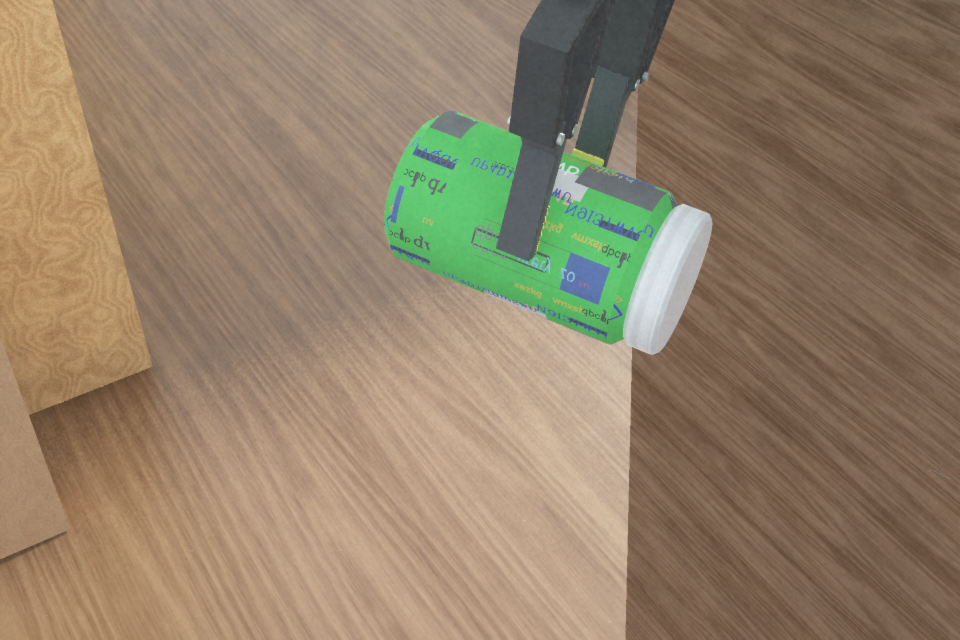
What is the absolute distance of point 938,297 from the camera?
684 millimetres

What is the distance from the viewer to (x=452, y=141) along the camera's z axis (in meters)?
0.57

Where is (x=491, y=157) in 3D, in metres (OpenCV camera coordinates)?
(0.005, -0.067, 0.564)

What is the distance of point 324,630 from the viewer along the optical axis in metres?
1.56

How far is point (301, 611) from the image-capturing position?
5.194ft

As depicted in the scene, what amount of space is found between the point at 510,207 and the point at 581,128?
0.266 feet

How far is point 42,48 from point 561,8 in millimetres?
1256

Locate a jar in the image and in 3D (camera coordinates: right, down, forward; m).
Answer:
[587,246], at (0.043, -0.029, 0.546)

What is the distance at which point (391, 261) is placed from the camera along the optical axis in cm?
209.7

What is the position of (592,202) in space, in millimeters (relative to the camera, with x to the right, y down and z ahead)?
(45, -47, 551)

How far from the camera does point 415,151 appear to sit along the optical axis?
0.57 metres

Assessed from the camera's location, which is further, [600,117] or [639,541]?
[639,541]

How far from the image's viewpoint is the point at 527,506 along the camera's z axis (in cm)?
169.1

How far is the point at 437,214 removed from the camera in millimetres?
564

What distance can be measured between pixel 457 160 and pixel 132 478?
1.31 meters

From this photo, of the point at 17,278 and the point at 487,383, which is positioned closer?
the point at 17,278

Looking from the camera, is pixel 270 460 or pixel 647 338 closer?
pixel 647 338

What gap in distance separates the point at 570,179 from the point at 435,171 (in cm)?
5.6
